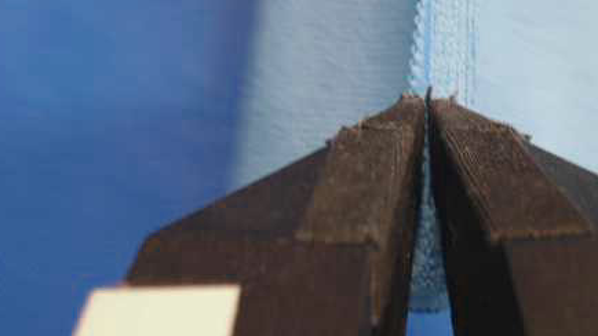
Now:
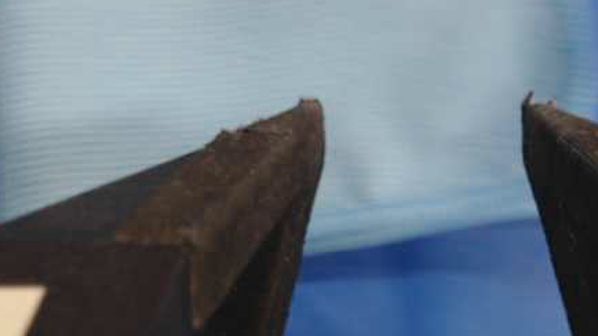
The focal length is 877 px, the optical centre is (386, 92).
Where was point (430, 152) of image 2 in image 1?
out of view
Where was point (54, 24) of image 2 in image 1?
[541, 47]
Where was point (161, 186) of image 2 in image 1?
on the gripper
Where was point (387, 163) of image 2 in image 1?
out of view
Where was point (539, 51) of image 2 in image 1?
out of view
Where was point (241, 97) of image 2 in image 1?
out of view
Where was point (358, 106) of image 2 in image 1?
out of view
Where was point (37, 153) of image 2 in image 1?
hidden
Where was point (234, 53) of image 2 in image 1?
out of view
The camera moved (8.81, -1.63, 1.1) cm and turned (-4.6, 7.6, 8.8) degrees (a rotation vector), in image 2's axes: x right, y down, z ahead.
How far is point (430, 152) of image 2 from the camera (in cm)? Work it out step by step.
Same point in image 1: out of view, so can't triangulate
Depth by eye ≈ 21.8 cm
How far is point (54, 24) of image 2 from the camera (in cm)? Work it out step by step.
Same point in image 1: (541, 47)
Lens distortion: small
With the camera's turn undone = (541, 47) rotated by (4.6, -7.6, -8.8) degrees = (410, -37)
Disparity in x = 410 - 54 = 356 px
Pixels from centre = 410 - 386 = 24 px
Depth = (focal length · move right - pixels from centre · move ahead) / disparity = (877 · 8.81 - 24 · 1.1) / 356 = (7726.37 - 26.4) / 356 = 7699.97 / 356 = 21.6 cm
